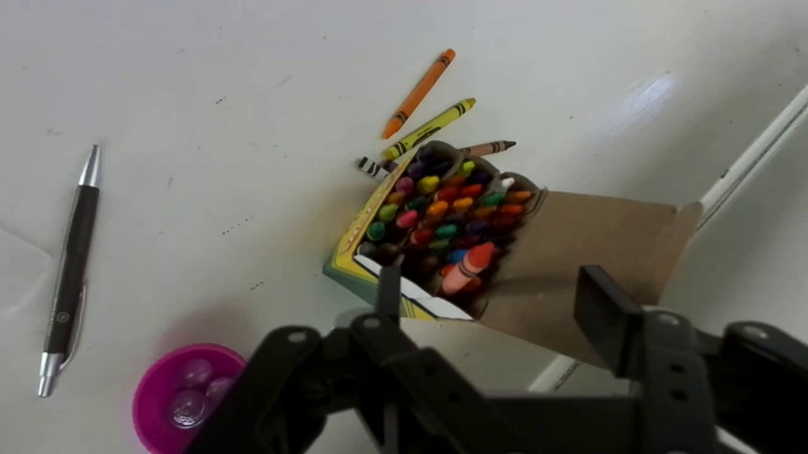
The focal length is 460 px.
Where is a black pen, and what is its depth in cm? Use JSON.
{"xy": [74, 264], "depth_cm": 25.0}
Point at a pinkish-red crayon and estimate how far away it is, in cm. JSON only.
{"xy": [466, 270], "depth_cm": 19.4}
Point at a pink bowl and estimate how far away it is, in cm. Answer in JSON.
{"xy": [144, 400], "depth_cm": 23.4}
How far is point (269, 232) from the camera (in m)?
0.293
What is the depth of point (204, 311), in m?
0.275
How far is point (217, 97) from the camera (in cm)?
29.5
